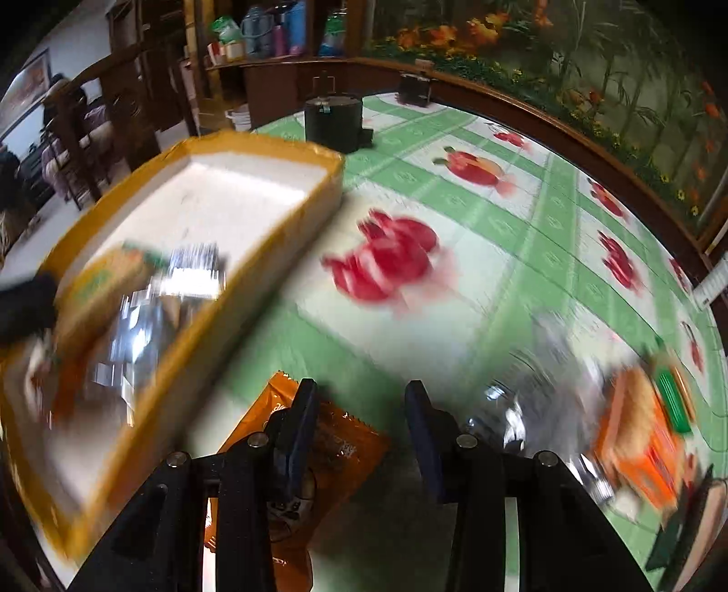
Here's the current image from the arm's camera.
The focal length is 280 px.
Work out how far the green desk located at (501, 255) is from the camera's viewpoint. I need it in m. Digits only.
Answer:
0.190
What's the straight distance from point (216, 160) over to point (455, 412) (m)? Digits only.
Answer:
0.274
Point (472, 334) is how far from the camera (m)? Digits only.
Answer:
0.153
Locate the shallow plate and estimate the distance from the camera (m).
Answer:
can't see any shallow plate
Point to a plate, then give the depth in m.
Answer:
can't see any plate
